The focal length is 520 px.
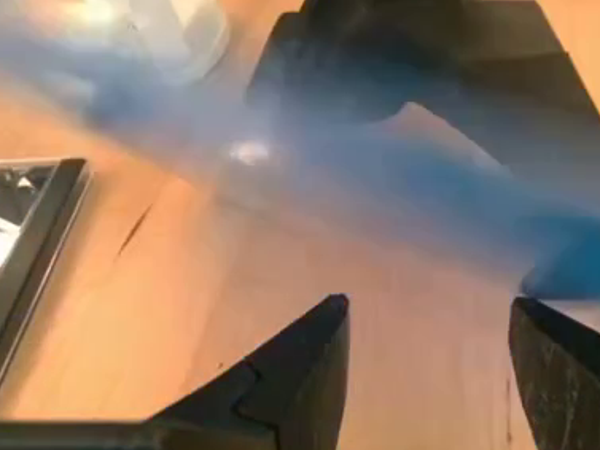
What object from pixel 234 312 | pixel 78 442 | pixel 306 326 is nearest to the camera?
pixel 78 442

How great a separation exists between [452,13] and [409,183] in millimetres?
114

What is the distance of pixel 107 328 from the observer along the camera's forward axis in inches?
8.41

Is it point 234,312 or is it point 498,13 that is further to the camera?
point 234,312

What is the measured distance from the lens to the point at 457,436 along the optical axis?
0.156 meters

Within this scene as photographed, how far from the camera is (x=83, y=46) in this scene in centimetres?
34.9

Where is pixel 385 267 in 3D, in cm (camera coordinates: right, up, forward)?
(3.4, -1.7, 20.2)

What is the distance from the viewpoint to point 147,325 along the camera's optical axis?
0.210m

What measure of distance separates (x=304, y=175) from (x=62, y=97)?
0.163 m

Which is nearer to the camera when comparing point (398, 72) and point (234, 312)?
point (398, 72)

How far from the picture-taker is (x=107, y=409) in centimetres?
19.2

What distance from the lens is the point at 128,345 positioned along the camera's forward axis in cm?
20.7

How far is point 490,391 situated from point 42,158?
243 millimetres

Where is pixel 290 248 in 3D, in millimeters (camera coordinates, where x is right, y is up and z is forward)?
(-3, -10, 218)

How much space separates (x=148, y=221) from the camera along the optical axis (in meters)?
0.245

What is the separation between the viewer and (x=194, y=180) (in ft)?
0.839
